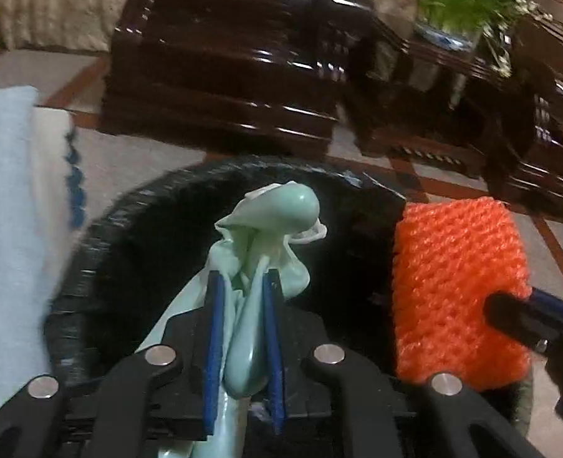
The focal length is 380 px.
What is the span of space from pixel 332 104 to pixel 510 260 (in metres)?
1.069

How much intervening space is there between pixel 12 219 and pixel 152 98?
101.5 centimetres

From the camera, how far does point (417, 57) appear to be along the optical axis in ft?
4.007

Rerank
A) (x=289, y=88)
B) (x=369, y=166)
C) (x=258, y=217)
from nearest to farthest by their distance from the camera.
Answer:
1. (x=258, y=217)
2. (x=289, y=88)
3. (x=369, y=166)

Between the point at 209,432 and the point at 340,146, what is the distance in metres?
1.477

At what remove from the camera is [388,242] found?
35.1 cm

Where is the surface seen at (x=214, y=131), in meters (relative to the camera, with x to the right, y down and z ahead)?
(-0.233, -0.339, 1.286)

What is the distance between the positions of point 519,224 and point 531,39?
79.3cm

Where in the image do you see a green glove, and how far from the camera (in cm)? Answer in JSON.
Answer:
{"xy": [261, 257], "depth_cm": 12.7}

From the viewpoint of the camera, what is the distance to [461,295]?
16.7 centimetres

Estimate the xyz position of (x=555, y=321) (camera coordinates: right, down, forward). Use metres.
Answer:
(0.114, 0.042, 0.125)

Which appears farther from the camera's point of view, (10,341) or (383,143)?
(383,143)

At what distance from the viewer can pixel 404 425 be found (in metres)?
0.071

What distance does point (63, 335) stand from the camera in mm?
178

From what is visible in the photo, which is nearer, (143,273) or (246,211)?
(246,211)

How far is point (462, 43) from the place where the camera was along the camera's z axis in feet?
4.100

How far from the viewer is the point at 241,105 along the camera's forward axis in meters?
1.138

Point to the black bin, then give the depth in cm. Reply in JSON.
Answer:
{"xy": [93, 257], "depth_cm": 22.0}

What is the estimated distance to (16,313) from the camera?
0.601 feet
